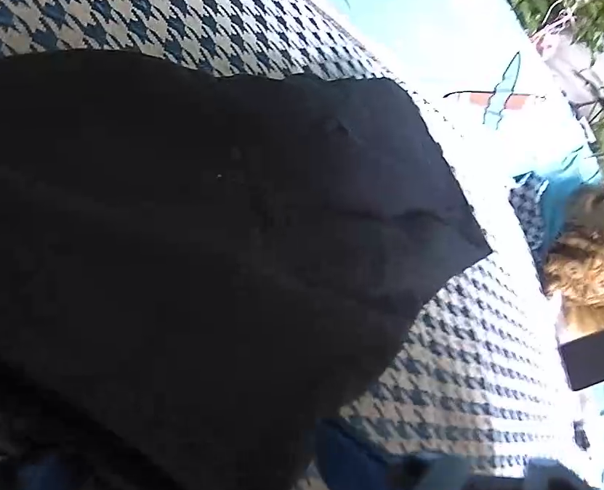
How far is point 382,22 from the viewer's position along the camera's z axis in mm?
580

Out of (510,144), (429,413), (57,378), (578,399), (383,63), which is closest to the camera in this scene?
(57,378)

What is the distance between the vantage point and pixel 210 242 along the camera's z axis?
22.5 cm

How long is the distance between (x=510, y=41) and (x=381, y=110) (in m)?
0.379

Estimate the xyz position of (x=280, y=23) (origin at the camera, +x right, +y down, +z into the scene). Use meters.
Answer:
(-0.012, -0.178, 0.409)

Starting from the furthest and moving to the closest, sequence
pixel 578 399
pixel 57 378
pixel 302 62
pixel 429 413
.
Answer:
pixel 578 399 > pixel 302 62 > pixel 429 413 > pixel 57 378

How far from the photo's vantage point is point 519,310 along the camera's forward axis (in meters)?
0.617

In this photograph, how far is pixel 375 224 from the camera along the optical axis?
0.350 meters

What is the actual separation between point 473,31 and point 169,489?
65.2 centimetres

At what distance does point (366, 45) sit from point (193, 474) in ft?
1.664

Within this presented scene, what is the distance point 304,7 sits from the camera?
0.472 meters

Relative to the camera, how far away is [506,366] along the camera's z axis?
0.506m

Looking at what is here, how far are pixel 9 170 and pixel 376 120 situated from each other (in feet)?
0.980

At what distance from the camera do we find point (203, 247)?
0.723ft

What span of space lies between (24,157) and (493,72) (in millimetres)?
677

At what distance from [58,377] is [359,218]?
0.227m

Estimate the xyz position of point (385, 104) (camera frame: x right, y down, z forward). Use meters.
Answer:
(0.070, -0.115, 0.432)

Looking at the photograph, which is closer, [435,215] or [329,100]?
[329,100]

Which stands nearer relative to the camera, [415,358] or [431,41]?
[415,358]

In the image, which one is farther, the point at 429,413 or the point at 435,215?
the point at 435,215

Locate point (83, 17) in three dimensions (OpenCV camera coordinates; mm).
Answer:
(-104, -118, 240)

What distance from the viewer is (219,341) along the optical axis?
8.18 inches

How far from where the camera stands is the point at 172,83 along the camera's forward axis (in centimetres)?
23.9
